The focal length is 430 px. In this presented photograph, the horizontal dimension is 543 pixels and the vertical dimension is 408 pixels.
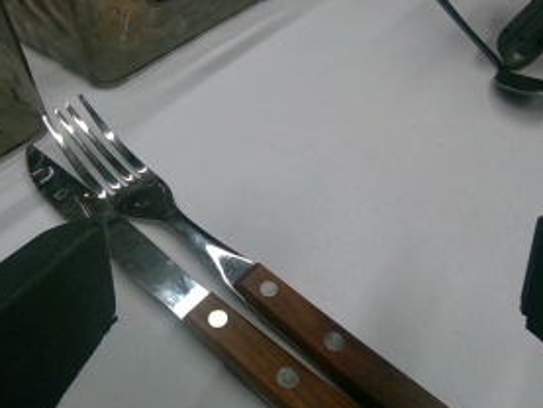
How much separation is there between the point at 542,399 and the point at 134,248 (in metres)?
0.144

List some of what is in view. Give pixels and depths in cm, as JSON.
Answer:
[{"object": "knife", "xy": [157, 285], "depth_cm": 14.3}]

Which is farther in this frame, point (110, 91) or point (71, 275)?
point (110, 91)

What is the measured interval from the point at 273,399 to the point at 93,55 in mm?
172

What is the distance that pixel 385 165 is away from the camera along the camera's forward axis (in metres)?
0.197

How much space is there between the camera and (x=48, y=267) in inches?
2.65

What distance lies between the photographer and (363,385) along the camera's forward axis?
122mm

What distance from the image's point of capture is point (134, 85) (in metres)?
0.219

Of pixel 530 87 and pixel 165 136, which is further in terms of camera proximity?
pixel 530 87

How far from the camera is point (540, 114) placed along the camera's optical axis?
231 mm

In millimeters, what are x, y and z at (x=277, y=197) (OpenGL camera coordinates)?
(3, 3, -180)

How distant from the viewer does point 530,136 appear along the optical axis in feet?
0.718

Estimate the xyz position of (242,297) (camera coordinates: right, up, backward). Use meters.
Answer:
(-0.010, -0.031, -0.144)

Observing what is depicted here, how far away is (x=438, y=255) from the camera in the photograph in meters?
0.167

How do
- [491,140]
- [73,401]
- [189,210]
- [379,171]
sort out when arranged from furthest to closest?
1. [491,140]
2. [379,171]
3. [189,210]
4. [73,401]

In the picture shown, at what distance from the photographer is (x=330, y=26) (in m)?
0.273

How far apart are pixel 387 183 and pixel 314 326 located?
83 millimetres

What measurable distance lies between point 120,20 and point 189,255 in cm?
12.0
